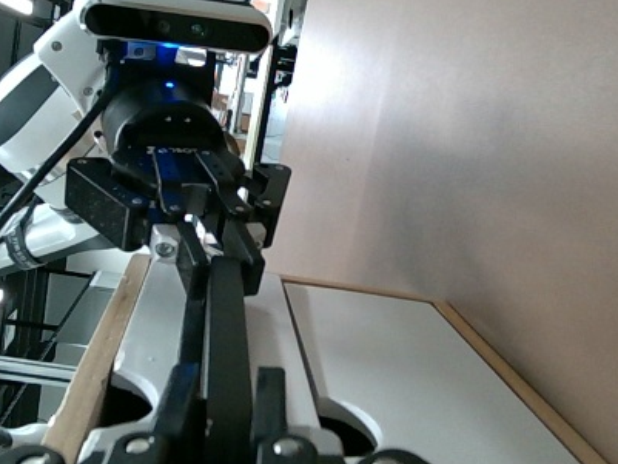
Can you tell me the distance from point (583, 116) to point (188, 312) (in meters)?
0.203

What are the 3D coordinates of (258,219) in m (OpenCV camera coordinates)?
(-0.026, -0.007, 0.302)

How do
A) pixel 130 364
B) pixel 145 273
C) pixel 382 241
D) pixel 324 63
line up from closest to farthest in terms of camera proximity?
pixel 130 364 → pixel 145 273 → pixel 382 241 → pixel 324 63

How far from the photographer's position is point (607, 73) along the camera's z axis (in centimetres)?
27.2

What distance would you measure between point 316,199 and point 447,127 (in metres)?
0.437

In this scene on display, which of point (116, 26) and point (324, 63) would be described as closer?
point (116, 26)

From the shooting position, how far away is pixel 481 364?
301mm

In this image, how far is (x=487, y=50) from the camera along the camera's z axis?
1.292 ft

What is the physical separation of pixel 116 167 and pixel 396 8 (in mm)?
417

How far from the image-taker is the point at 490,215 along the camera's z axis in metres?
0.359

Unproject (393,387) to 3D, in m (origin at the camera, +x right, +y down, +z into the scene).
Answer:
(0.035, 0.065, 0.258)

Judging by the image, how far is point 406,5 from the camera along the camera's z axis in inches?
22.98

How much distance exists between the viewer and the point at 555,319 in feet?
0.936

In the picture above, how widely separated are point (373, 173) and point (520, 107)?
26.8 cm

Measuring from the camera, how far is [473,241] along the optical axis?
37.6 centimetres

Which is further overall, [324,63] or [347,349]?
[324,63]

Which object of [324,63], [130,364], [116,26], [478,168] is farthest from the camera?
[324,63]

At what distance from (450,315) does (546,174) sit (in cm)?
10.2

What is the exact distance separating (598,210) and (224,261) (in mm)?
163

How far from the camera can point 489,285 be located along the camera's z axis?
0.350 meters

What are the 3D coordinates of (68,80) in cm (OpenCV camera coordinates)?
(-14.1, -8.9, 33.6)

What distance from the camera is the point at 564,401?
0.272 m

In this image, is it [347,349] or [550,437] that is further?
[347,349]
